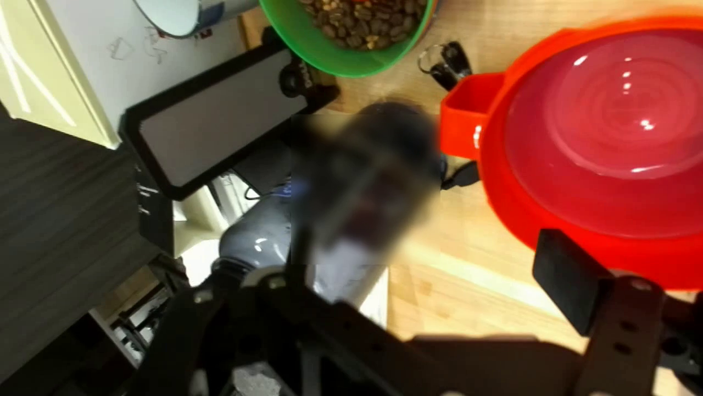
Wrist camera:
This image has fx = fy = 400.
(1) Quick one: depth of the handle at (466, 117)? A rough figure will do.
Solution: roughly 22 cm
(2) If you measured from the camera, would the point at (584, 373) or the black-framed panel at (215, 121) be closer?
Solution: the point at (584, 373)
(3) From the camera, how far is the point at (323, 268)? A rough figure will do.
Solution: roughly 23 cm
